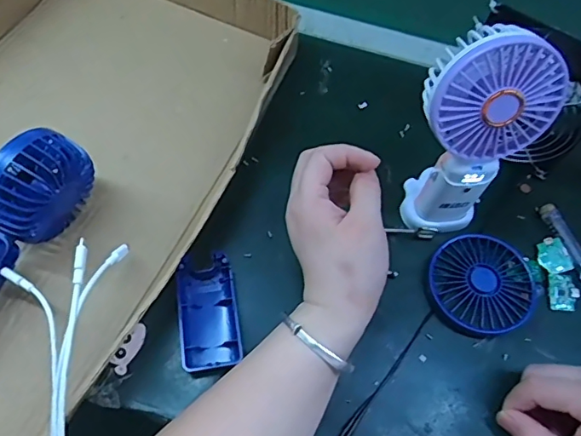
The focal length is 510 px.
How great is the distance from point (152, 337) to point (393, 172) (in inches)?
10.27

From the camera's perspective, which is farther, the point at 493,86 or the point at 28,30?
the point at 28,30

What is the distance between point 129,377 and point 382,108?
13.41 inches

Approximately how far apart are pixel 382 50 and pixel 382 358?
32.4cm

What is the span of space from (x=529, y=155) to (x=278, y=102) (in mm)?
241

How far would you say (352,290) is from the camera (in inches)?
13.29

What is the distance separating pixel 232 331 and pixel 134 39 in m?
0.34

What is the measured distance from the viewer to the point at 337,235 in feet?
1.10

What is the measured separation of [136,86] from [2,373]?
291 millimetres

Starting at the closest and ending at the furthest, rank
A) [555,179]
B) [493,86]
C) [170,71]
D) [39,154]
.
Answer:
[493,86]
[39,154]
[555,179]
[170,71]

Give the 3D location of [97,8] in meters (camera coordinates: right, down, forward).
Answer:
(-0.209, -0.227, 0.554)

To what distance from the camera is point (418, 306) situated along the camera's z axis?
0.43m

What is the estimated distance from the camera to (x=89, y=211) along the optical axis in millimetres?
448

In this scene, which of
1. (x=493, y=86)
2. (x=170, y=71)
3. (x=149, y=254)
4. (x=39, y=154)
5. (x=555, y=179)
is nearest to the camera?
(x=493, y=86)

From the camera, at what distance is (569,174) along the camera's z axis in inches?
19.01

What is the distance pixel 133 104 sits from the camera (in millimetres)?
510

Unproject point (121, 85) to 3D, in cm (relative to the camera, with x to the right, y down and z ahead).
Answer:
(-17.1, -13.4, 51.8)

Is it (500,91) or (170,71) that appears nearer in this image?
(500,91)

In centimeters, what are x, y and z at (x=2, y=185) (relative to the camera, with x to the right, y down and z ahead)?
(-20.6, -2.3, 36.5)

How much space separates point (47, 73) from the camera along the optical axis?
0.51m

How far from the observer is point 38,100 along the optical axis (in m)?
0.50

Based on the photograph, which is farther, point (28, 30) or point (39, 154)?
point (28, 30)

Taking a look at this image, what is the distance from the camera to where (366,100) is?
0.52 metres
